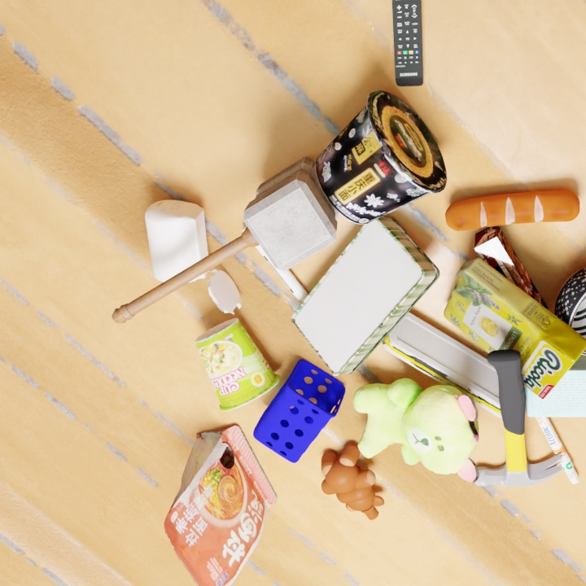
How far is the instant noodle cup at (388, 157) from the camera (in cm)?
89.5
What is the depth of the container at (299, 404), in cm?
109.7
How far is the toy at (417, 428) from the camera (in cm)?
103.7
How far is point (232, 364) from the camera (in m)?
1.03
